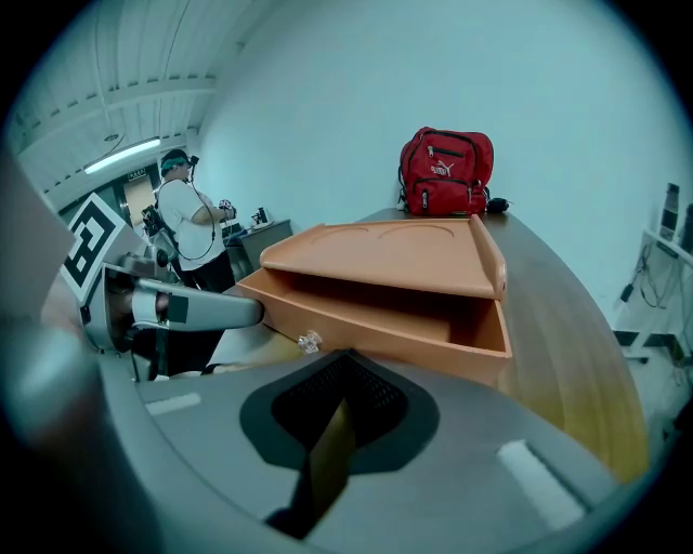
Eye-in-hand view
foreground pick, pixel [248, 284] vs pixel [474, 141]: Pixel [248, 284].
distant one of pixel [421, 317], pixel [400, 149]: Pixel [400, 149].
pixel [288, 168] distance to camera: 1.073 m.
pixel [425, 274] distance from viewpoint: 0.114 m.
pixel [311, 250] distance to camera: 0.178 m.
